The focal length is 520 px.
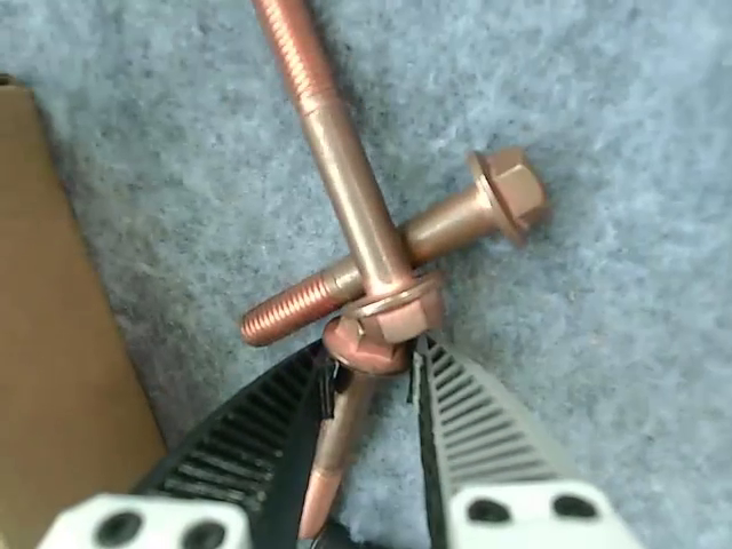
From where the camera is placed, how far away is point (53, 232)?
11.9cm

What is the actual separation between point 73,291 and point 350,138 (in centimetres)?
7.6

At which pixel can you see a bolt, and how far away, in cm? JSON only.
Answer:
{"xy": [340, 440], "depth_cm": 12.5}

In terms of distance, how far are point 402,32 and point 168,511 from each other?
3.63 inches

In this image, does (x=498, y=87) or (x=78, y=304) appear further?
(x=78, y=304)

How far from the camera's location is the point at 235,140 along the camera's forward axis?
4.46 inches

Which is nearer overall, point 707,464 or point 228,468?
point 228,468

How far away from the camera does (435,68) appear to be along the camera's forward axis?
4.01 inches

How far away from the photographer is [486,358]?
0.396ft

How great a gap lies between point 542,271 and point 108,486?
0.371 feet

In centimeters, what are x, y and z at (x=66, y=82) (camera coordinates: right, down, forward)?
(-6.7, -4.2, 11.5)

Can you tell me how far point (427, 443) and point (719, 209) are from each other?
0.241 feet

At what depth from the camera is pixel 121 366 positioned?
0.134 metres

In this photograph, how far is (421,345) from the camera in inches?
4.44

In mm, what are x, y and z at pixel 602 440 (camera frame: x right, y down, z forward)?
(56, 40, 123)

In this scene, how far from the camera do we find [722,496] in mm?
122

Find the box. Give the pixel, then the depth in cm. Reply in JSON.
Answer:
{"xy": [46, 344], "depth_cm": 11.2}

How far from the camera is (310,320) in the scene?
0.119 m
